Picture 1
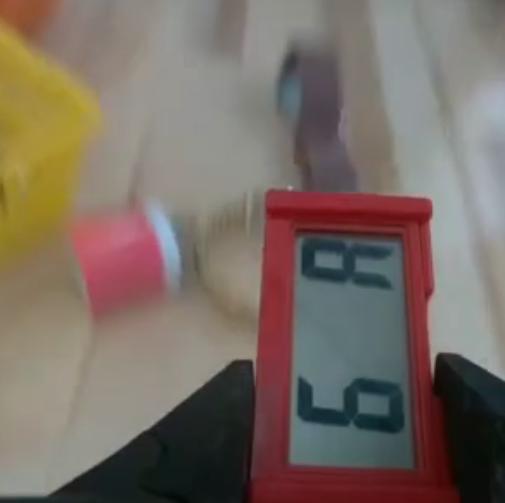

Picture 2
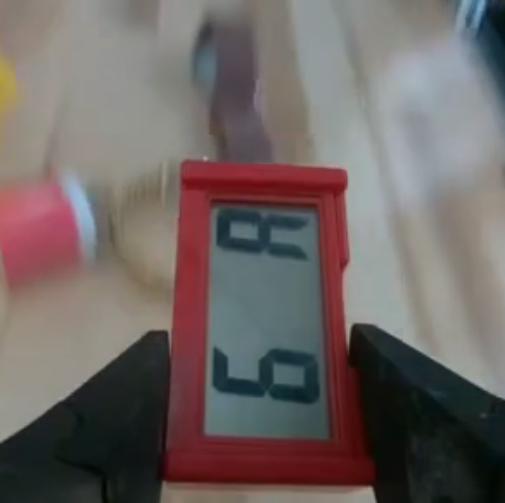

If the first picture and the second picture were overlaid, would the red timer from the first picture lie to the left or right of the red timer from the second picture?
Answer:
right
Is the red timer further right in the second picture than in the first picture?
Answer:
no
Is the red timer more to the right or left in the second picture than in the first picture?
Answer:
left
